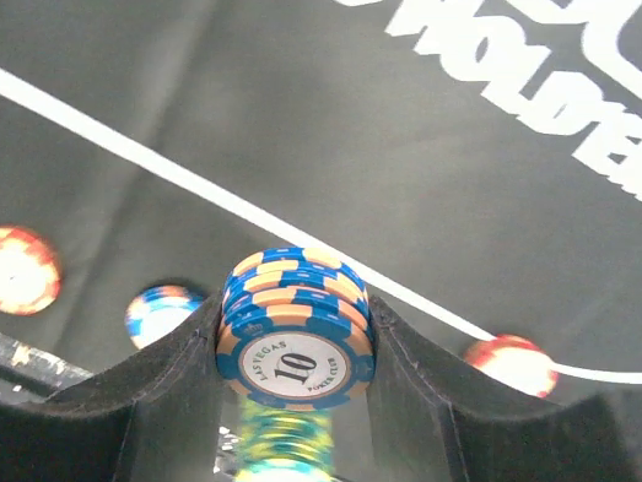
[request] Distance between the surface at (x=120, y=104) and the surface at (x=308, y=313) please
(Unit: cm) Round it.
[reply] Just about 13 centimeters.
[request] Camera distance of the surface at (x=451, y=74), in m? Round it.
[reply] Somewhere near 0.19 meters.
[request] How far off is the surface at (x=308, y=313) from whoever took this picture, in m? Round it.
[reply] It's 0.11 meters away.
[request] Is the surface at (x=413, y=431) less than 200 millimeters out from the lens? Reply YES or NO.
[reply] YES
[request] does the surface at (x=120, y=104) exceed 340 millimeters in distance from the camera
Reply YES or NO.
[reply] NO
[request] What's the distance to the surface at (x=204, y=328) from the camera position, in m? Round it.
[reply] Approximately 0.11 meters.
